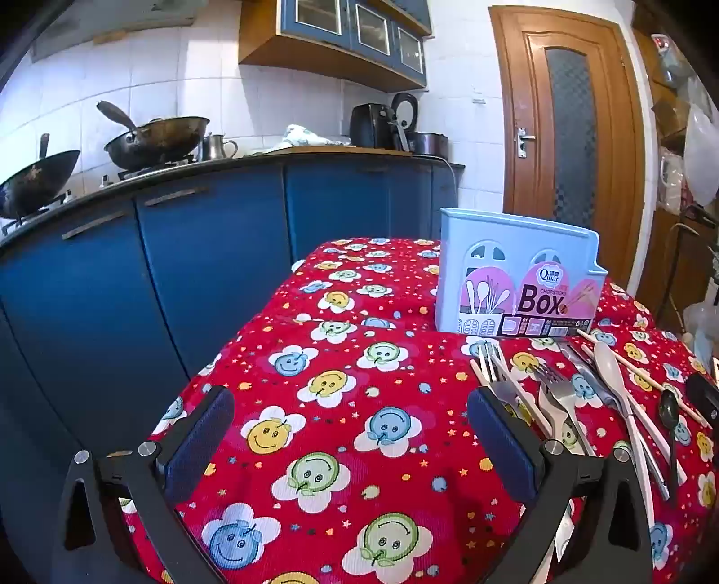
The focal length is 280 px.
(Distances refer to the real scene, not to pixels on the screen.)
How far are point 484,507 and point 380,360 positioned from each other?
13.6 centimetres

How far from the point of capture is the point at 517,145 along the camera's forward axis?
3.710 ft

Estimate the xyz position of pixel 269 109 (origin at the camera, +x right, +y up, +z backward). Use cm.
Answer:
(-37.9, 89.2, -97.7)

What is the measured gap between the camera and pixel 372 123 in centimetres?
108.5

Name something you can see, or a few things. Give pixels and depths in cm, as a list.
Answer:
- forks [557,395]: 14.8 cm

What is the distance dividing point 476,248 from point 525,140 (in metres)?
1.477

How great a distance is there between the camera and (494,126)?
3.862ft

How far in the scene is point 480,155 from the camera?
1321 mm

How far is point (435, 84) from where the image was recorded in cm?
125.4

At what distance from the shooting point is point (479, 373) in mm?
186

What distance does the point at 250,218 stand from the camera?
0.613m

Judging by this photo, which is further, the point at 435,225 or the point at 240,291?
the point at 435,225

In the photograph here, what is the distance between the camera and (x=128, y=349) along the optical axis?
1.494 feet

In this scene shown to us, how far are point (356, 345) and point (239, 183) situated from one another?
528 mm

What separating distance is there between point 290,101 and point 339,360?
134.2cm

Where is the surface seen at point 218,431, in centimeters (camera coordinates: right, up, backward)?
(-5.1, -4.7, -8.9)

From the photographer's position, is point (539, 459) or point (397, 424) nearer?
point (539, 459)

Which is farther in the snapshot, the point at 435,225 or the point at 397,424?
the point at 435,225
